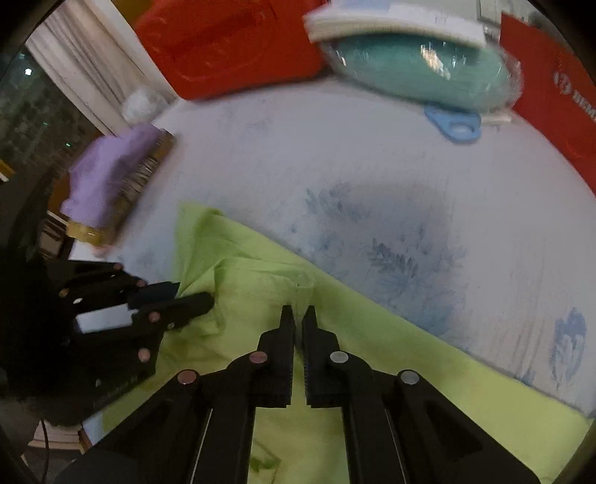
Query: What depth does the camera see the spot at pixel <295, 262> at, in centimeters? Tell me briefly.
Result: Looks like 15.1 centimeters.
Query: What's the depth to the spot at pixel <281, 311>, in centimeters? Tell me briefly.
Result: The spot at pixel <281, 311> sits about 13.9 centimeters away.
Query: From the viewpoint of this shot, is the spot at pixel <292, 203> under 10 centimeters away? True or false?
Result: False
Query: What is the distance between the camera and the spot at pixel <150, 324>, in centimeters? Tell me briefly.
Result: The spot at pixel <150, 324> sits about 11.2 centimeters away.
